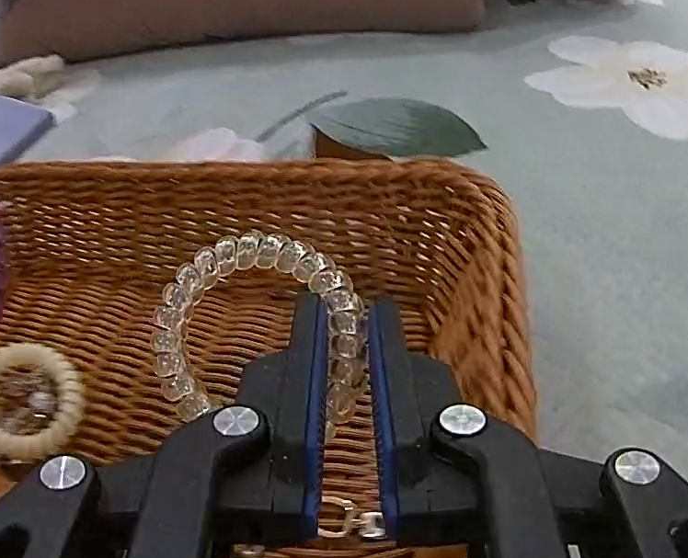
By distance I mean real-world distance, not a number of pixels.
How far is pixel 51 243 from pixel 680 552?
1.016 feet

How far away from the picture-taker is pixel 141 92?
501 millimetres

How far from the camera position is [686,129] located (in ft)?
1.128

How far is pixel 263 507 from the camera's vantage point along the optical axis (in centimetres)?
7.2

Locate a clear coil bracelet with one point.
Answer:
(201,282)

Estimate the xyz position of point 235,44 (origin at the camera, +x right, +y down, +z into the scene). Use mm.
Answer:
(-119, -252, 569)

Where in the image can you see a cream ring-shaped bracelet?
(26, 400)

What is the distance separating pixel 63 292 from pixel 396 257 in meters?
0.176

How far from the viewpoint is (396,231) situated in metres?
0.242

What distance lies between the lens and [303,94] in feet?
1.482

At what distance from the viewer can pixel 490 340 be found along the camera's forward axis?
165 mm

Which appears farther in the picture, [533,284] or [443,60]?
[443,60]

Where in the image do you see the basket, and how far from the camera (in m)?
[495,253], 0.190 m

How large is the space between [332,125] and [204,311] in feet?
0.661

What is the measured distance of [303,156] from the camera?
0.375m

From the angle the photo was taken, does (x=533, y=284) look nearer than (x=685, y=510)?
No

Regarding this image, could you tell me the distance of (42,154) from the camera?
42.9cm

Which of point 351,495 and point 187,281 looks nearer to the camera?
point 187,281

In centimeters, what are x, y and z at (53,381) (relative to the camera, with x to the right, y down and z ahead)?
(-12.0, 4.8, 21.2)

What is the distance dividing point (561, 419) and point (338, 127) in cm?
27.1
